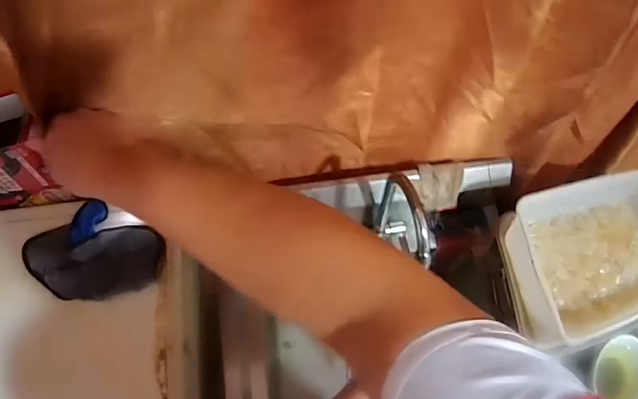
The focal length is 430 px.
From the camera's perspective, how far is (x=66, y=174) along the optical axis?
1.206 ft

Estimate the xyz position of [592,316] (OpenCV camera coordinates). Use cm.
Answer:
(51.9, 22.4, 67.9)

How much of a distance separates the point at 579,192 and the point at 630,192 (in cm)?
14.2

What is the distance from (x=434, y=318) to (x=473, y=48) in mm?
487

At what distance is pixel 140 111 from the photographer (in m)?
0.47

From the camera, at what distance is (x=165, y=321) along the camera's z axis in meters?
0.67

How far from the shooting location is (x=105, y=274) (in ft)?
2.24

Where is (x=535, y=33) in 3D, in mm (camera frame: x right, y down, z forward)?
(319, -233, 537)

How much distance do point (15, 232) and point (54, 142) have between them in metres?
0.55

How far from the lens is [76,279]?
68.4 cm

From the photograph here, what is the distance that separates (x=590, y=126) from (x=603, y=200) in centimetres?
17.8

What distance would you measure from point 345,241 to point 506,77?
0.49 meters

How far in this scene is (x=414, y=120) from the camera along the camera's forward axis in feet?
2.50

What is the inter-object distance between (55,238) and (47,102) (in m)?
0.45

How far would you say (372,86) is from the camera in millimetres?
663

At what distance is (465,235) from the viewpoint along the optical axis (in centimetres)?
91.8

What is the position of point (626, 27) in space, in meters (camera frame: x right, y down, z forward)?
(0.430, -0.224, 0.448)

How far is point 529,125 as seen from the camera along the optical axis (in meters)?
0.71
